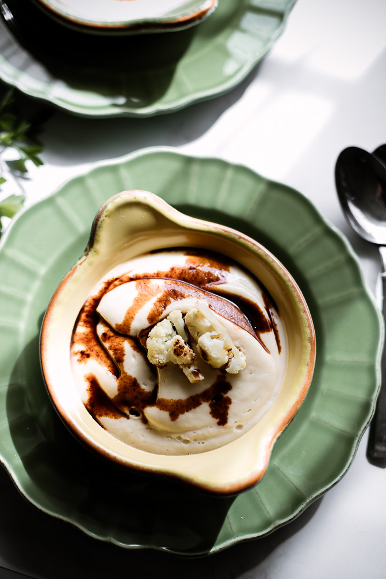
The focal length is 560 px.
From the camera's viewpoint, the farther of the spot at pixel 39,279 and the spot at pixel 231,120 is the spot at pixel 231,120.
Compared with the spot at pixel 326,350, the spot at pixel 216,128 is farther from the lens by 7 cm.
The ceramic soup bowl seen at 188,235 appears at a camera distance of 32 cm.
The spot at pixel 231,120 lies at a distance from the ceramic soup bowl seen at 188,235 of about 13 cm.
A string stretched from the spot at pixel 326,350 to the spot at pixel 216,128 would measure 18 cm.
